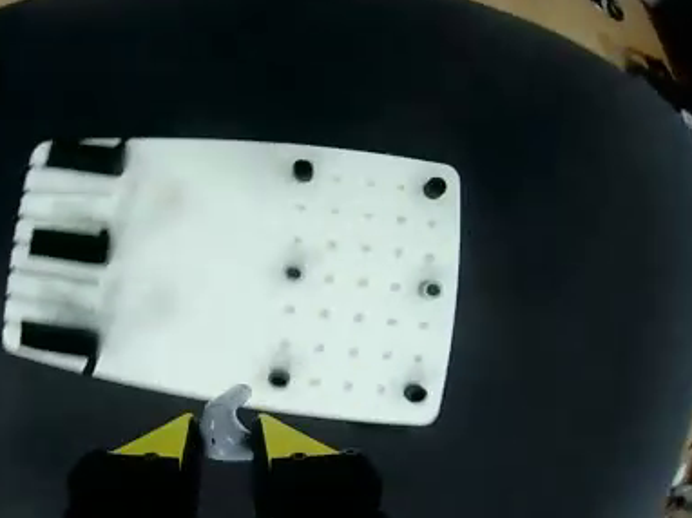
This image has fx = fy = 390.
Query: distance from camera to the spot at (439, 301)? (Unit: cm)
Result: It's about 22.6 cm away.
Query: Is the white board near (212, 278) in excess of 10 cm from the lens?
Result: Yes.
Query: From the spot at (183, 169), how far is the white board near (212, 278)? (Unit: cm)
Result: Looks like 7.1 cm.
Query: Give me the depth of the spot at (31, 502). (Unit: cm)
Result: Depth: 17.5 cm.
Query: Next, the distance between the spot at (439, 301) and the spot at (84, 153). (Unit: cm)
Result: About 23.5 cm.
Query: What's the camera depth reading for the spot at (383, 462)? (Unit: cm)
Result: About 21.7 cm from the camera.
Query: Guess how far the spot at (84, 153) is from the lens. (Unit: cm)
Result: The spot at (84, 153) sits about 18.9 cm away.
